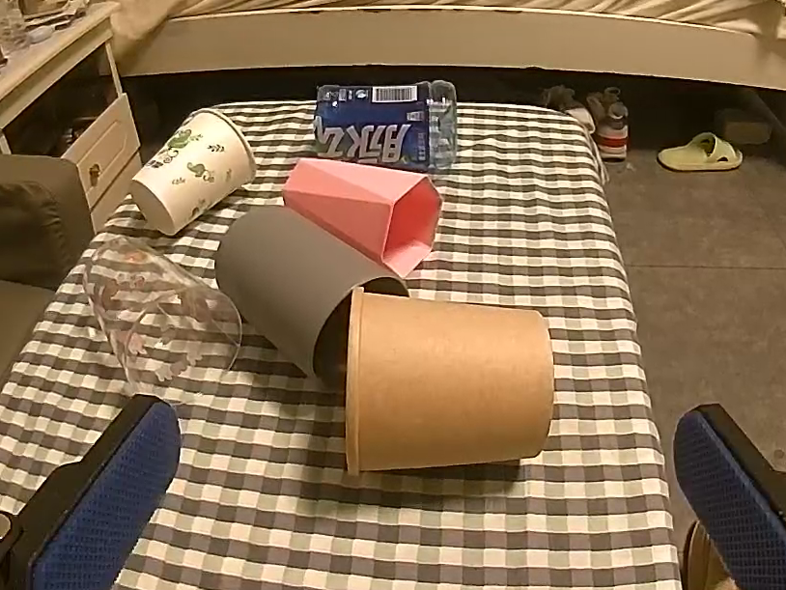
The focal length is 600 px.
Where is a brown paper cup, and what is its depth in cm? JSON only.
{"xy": [448, 382], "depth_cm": 24.4}
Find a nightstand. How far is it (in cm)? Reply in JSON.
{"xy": [56, 98], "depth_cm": 127.5}
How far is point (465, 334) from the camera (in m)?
0.26
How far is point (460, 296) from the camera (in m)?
0.39
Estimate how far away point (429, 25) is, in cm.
126.4
